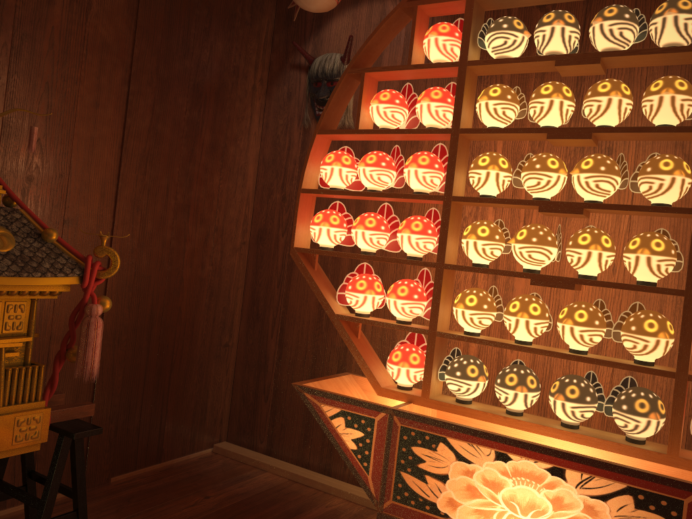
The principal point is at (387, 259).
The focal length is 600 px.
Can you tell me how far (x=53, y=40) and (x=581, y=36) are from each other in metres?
2.00

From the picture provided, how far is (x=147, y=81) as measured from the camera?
8.25 ft

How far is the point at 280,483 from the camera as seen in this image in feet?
9.01

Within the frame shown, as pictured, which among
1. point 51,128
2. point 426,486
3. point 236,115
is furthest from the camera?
point 236,115

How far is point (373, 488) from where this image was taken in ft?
6.13

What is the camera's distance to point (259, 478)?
9.13 feet

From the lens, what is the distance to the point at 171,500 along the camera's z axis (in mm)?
2443

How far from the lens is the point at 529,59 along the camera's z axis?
1.83 metres

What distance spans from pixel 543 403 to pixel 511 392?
656 mm

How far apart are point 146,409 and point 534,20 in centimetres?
238

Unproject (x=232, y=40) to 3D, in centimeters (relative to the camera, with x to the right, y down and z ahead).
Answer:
(-76, -107, 292)

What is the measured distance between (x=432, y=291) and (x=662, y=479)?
2.92 feet

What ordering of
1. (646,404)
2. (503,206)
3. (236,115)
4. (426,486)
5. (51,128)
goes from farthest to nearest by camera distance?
(236,115) → (51,128) → (503,206) → (426,486) → (646,404)

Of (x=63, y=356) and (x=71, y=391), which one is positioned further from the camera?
(x=71, y=391)

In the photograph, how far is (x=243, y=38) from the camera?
117 inches

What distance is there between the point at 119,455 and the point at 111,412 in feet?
0.70

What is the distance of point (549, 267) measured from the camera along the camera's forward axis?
2390 mm

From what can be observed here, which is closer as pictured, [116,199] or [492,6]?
[492,6]

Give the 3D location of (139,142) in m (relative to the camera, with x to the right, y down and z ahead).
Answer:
(-1.04, -0.49, 2.51)

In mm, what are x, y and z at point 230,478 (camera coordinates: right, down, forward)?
(-721, 1004, 2744)

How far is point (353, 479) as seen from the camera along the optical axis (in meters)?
2.77

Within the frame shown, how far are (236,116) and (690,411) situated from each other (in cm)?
238
